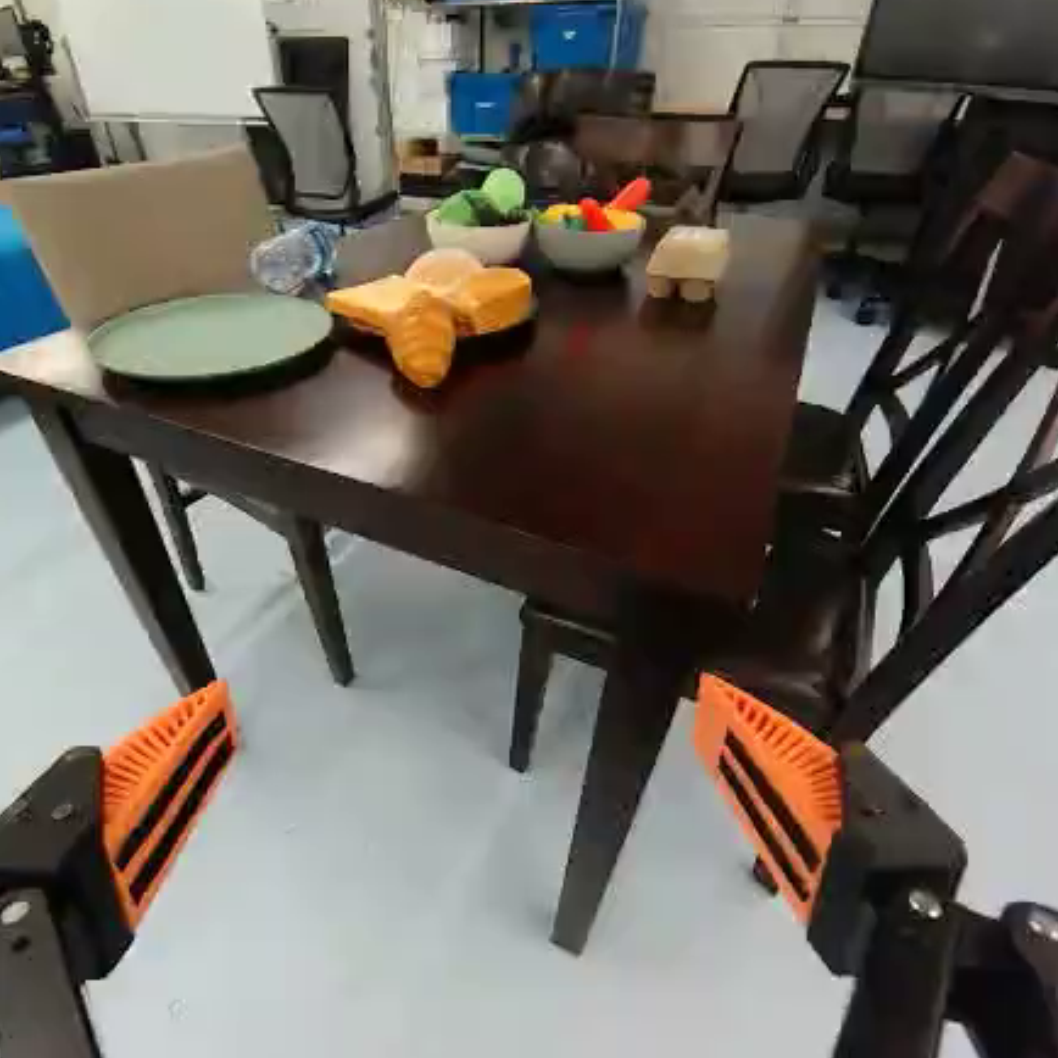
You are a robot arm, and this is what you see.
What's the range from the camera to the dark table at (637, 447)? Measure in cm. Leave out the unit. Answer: 46.6
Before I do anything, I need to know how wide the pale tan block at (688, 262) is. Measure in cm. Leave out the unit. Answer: 9.4
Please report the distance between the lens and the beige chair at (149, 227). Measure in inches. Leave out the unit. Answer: 41.3
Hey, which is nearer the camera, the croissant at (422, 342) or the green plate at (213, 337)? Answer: croissant
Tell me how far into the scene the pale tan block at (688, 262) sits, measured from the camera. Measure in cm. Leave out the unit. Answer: 72.5
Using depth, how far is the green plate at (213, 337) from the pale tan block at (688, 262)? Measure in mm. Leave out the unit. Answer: 577
